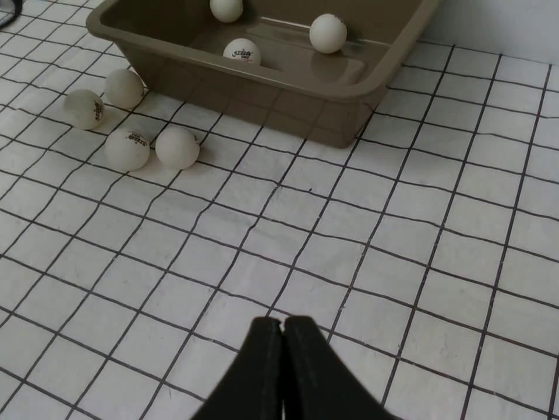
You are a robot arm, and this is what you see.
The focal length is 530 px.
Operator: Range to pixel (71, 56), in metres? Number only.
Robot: 0.665
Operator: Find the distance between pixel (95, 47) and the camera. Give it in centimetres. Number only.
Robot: 67.3
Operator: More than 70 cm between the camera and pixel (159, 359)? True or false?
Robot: False
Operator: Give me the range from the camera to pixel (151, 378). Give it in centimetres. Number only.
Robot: 37.6
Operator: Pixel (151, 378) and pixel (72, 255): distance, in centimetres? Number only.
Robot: 14.4
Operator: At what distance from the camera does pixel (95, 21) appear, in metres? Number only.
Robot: 0.526
